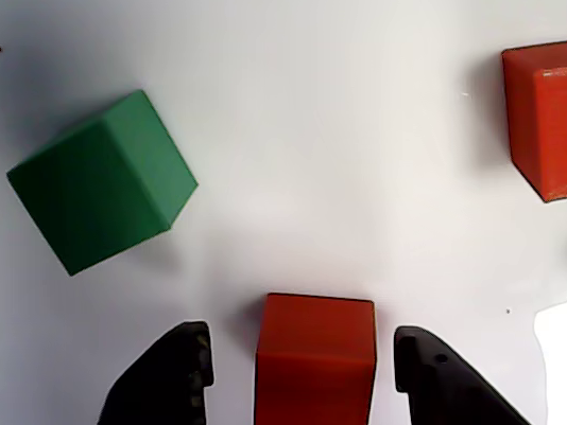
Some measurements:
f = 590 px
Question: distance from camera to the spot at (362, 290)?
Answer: 0.109 m.

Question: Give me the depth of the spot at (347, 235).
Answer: 0.105 m.

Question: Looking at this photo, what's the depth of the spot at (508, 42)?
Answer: 0.089 m.

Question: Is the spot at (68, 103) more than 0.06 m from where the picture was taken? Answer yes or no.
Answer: Yes.

